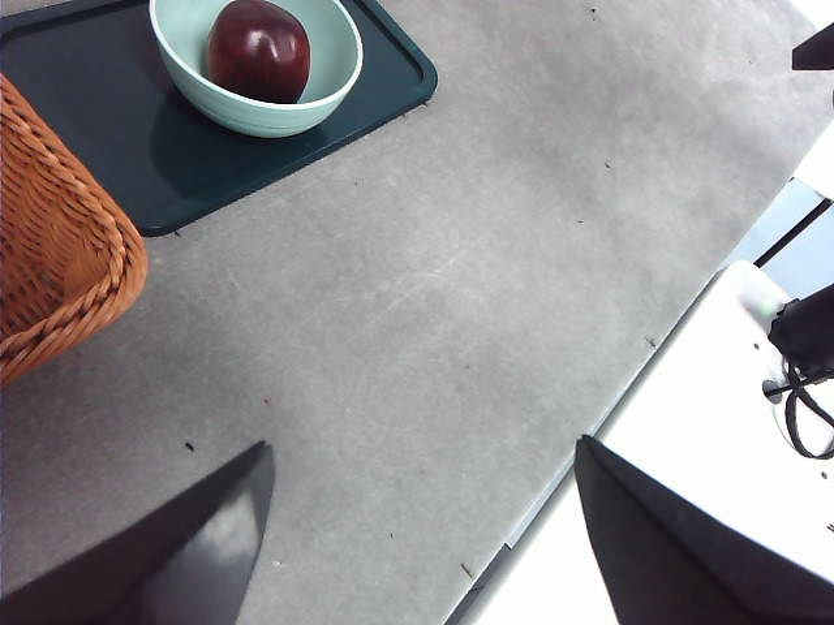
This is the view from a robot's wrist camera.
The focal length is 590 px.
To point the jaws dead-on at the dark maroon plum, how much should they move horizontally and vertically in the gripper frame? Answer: 97 mm to the left; 95 mm up
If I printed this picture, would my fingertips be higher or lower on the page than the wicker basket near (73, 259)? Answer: Lower
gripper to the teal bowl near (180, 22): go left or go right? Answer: Left
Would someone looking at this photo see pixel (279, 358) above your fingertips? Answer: Yes
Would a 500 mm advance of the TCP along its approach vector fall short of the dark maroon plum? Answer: No
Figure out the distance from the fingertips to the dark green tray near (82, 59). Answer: 363 mm
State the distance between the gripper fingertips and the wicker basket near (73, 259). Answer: 235 mm
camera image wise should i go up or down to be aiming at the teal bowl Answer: Up
